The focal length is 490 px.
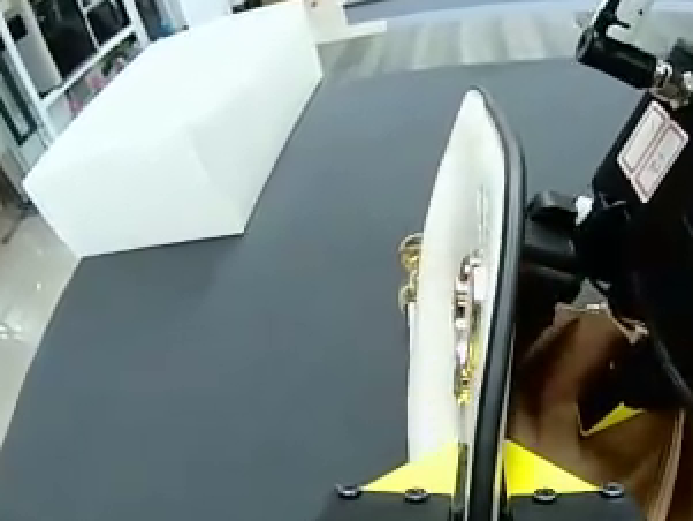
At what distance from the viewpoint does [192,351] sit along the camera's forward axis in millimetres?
449

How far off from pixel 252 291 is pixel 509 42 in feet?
1.907

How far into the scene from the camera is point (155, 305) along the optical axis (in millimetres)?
513

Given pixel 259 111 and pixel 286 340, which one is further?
pixel 259 111

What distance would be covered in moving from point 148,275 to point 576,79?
0.612 meters

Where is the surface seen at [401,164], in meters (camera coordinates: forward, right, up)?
(0.548, 0.061, 0.109)

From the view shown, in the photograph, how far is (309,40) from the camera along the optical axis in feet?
2.420

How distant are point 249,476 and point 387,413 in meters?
0.119

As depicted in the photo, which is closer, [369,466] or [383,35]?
[369,466]

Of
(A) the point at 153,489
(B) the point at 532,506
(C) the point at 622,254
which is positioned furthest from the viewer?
(A) the point at 153,489

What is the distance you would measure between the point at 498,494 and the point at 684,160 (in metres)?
0.100

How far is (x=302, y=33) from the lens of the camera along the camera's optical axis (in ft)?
2.327

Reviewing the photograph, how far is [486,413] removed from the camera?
9.6cm

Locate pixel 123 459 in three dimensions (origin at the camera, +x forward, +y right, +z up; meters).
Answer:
(0.387, -0.215, -0.173)

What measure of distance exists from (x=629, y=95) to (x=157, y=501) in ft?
2.278

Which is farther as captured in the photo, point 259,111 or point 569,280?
point 259,111

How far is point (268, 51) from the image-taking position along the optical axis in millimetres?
606

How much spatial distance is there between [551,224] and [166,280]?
1.537 feet

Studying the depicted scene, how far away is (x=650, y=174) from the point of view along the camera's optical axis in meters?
0.121

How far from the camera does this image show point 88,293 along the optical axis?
575mm

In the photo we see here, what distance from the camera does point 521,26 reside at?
2.504 ft

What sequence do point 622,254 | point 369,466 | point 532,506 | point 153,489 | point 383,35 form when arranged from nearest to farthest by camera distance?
point 532,506, point 622,254, point 369,466, point 153,489, point 383,35

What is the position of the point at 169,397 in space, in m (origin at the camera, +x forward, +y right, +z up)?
(0.419, -0.169, -0.121)
